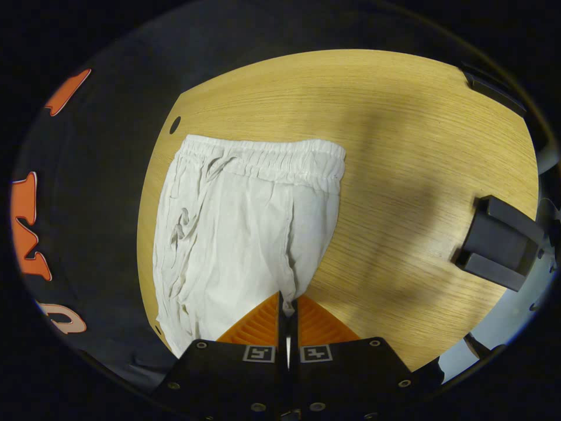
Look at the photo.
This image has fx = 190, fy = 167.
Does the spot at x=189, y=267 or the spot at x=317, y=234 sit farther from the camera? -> The spot at x=189, y=267 is more distant.
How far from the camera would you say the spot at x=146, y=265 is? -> I'd say 17.3 inches.
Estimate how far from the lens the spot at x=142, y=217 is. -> Around 18.6 inches.
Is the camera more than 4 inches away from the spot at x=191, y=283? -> yes
